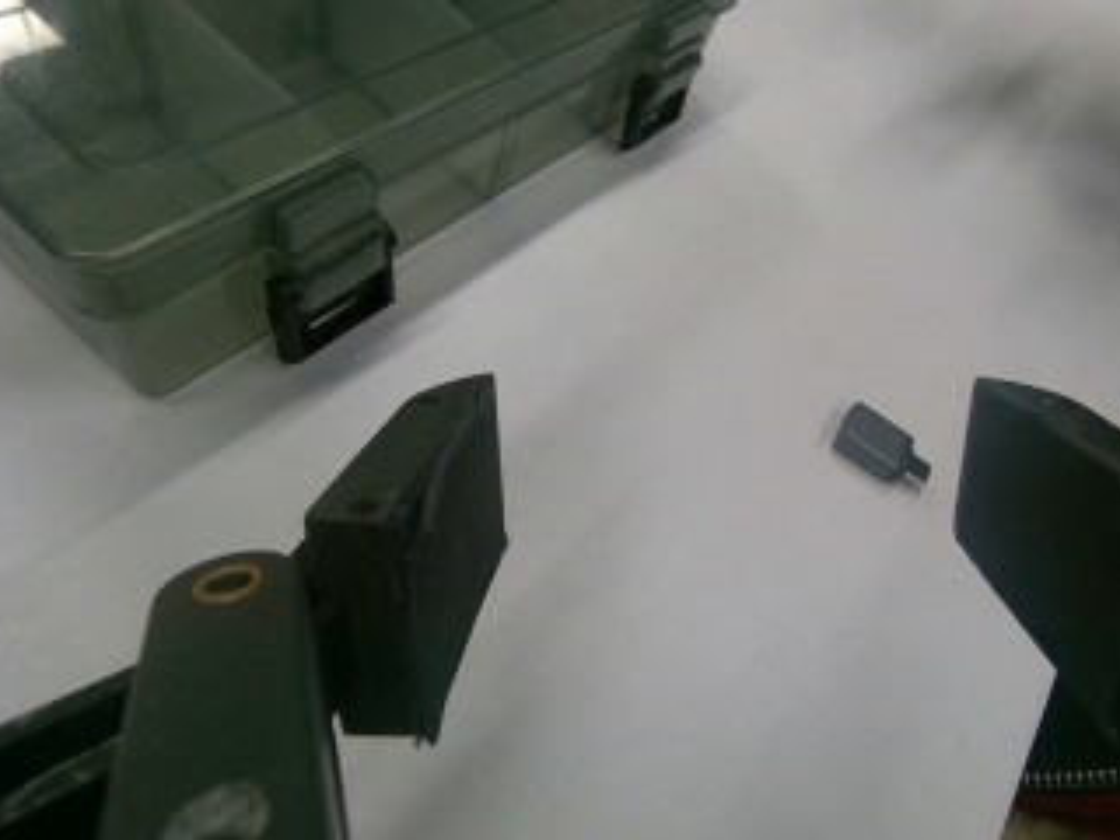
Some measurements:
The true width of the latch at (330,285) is 0.03m.
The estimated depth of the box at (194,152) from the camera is 0.13m.
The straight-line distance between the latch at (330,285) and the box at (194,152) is 0.03m.
